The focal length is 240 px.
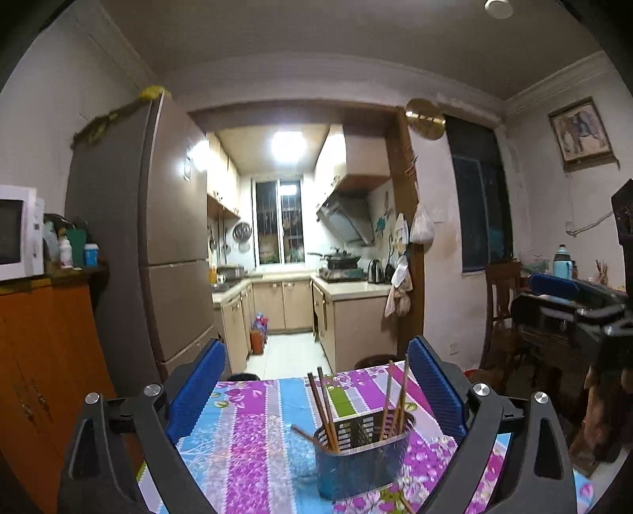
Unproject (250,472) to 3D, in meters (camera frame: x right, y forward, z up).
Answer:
(-0.117, 0.314, -0.367)

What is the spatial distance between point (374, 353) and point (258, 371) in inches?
44.16

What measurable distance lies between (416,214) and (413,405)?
1218 mm

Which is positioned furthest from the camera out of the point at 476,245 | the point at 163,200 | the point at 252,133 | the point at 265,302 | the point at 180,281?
the point at 265,302

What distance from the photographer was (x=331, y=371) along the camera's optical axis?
2.072 m

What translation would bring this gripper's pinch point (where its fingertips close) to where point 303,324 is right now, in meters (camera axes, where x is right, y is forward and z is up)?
(-0.155, 3.052, -0.692)

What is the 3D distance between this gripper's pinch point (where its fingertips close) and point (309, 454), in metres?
0.400

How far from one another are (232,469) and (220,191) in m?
2.395

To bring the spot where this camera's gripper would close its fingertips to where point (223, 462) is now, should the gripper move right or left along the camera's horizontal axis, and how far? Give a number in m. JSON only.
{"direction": "left", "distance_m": 0.175}

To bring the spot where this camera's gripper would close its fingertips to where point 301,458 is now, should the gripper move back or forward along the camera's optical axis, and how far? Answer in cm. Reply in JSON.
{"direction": "forward", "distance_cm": 22.7}

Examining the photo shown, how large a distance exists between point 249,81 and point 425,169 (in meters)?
1.359

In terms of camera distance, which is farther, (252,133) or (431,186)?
(252,133)

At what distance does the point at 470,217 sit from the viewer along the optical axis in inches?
62.80

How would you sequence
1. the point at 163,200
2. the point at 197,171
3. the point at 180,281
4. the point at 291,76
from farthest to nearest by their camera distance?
the point at 291,76 > the point at 197,171 > the point at 180,281 > the point at 163,200

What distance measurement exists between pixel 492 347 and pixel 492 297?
415 millimetres

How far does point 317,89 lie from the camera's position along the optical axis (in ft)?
4.342

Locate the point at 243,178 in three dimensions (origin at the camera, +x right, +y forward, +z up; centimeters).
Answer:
(-108.4, 337.2, 136.8)

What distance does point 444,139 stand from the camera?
145.5 centimetres

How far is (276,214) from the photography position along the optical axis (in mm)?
3588

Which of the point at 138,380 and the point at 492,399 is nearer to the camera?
the point at 492,399

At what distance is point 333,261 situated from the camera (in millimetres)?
2353

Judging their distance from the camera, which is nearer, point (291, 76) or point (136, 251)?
point (136, 251)

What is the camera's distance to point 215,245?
3.140 meters

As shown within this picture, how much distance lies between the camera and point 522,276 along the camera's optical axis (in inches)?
59.57

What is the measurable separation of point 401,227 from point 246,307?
5.820ft

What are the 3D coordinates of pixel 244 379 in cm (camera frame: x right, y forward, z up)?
(-50.3, 155.1, -78.2)

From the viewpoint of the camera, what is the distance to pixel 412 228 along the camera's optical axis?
1.439 meters
